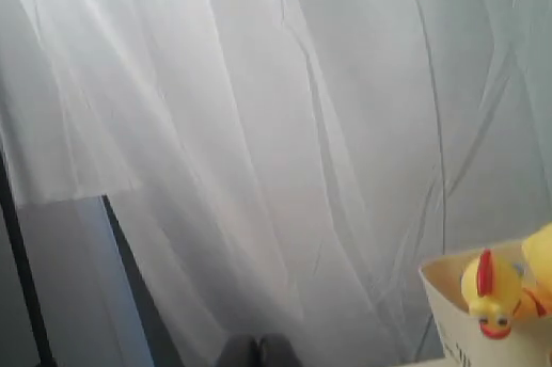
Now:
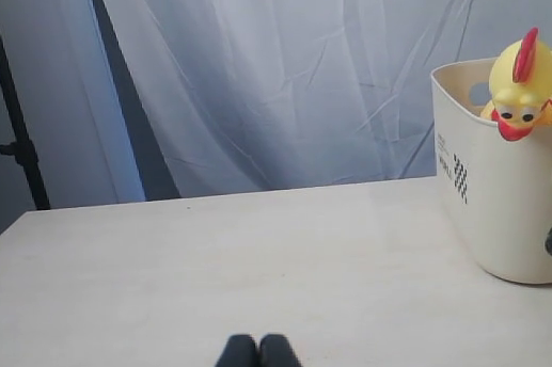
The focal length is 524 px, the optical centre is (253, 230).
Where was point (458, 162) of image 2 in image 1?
[460, 351]
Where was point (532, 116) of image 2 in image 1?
[506, 320]
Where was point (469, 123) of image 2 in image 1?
[460, 318]
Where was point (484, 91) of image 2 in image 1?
hidden
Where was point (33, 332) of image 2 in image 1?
out of view
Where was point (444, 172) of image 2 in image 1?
[452, 357]
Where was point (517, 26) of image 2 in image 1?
[489, 215]
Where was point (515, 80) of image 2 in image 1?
[480, 295]
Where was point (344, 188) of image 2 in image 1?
out of view
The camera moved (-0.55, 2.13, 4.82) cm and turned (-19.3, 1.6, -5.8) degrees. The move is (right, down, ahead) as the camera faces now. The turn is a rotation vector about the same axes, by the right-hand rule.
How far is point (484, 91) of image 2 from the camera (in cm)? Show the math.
Same point in image 1: hidden, so can't triangulate
Depth ≈ 60.5 cm
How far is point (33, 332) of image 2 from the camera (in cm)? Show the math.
Same point in image 1: out of view, so can't triangulate
Depth ≈ 49.3 cm
